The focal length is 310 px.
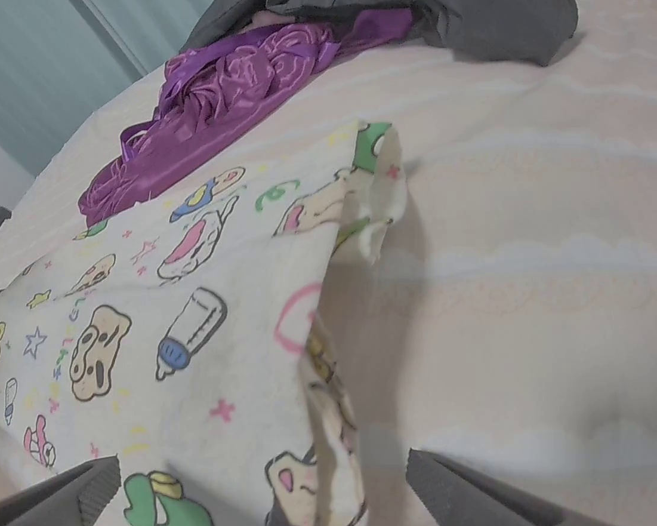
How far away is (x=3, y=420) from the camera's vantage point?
118 millimetres

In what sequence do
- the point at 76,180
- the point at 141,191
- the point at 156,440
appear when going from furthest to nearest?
the point at 76,180
the point at 141,191
the point at 156,440

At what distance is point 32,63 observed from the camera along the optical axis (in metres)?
1.170

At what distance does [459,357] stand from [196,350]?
0.319ft

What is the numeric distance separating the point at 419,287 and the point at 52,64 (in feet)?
7.491

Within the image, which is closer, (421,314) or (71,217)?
(421,314)

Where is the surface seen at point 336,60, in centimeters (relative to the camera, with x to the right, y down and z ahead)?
(1.9, -24.0, 34.4)

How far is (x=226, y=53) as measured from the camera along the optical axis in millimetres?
336

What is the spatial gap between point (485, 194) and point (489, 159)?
0.029 metres

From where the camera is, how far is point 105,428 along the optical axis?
9.6cm

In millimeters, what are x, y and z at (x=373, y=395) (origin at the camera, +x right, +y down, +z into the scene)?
(19, 50, 113)

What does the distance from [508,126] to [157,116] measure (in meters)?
0.423

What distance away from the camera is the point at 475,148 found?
17.9 cm

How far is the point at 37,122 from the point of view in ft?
4.894

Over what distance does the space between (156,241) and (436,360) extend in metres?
0.158

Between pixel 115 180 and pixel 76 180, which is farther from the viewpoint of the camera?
pixel 76 180

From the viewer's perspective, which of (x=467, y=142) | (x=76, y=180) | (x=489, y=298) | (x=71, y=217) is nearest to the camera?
(x=489, y=298)

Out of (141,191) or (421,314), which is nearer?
(421,314)

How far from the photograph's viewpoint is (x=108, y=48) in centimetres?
123.5

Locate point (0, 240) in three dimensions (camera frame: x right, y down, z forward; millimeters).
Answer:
(-968, -109, 608)

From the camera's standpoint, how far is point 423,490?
0.259 ft

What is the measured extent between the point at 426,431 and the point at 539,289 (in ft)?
0.239

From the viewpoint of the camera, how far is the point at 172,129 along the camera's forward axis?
0.974ft
